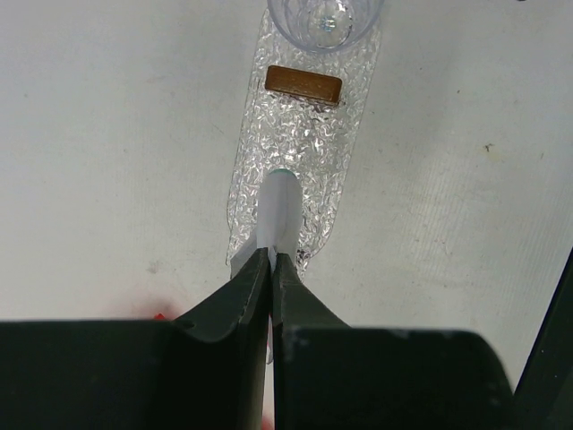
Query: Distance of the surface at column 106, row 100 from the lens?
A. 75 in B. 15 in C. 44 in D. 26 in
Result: B
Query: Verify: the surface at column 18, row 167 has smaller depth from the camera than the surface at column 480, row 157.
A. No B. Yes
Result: A
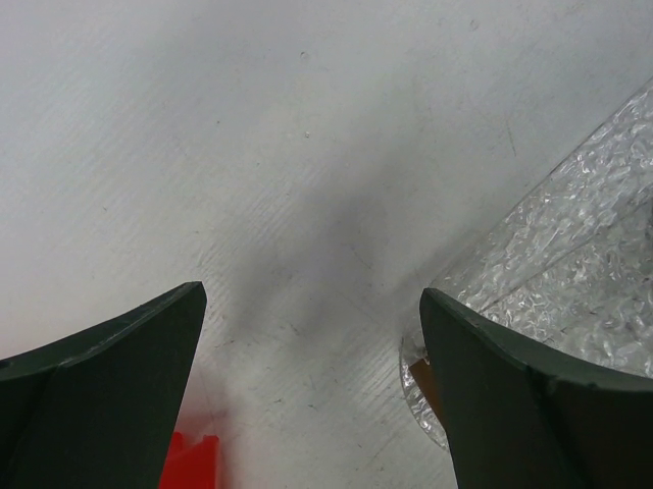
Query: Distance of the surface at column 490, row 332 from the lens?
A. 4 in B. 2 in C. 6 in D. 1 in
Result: A
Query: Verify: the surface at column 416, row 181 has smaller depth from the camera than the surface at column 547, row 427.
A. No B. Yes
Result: A
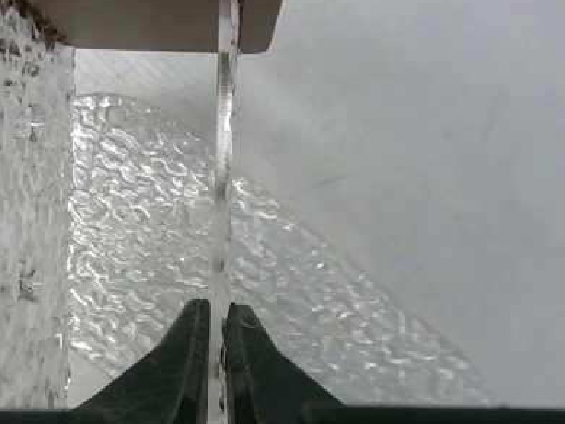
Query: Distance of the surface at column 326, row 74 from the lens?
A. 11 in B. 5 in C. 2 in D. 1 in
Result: A
